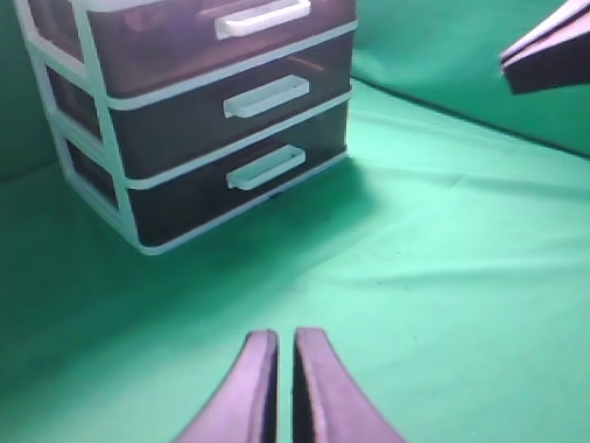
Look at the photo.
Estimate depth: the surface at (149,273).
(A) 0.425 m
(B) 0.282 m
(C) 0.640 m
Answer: (C)
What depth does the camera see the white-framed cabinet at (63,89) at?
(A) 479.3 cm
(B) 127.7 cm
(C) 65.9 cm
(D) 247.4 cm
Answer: (C)
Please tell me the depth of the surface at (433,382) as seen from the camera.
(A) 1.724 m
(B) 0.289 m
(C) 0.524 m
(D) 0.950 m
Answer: (C)
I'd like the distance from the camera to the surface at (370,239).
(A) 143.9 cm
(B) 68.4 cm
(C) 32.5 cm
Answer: (B)
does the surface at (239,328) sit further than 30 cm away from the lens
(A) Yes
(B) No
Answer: (A)
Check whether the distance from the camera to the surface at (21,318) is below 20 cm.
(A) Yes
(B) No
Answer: (B)
